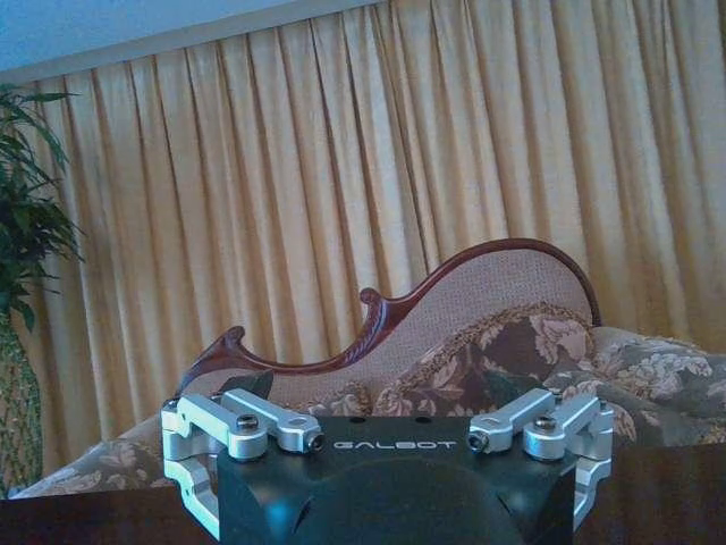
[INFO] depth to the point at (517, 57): 2.1 m.
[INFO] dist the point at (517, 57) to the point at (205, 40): 1.6 m.
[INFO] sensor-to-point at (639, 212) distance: 2.1 m.
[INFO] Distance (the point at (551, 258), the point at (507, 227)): 0.6 m.
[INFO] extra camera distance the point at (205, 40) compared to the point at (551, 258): 0.7 m.
